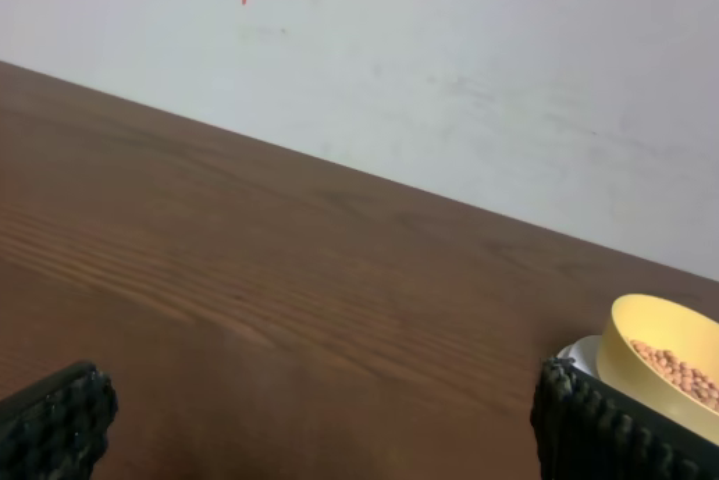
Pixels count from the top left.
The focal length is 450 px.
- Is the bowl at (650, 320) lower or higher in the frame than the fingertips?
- The bowl at (650, 320) is higher in the frame.
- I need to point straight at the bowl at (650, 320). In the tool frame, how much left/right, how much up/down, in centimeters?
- Move the gripper 24.5 centimetres to the right and 13.8 centimetres down.
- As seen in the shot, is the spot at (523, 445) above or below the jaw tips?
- The spot at (523, 445) appears below the jaw tips in the shot.
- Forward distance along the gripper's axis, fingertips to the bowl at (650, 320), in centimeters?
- About 20.4 centimetres along the axis.
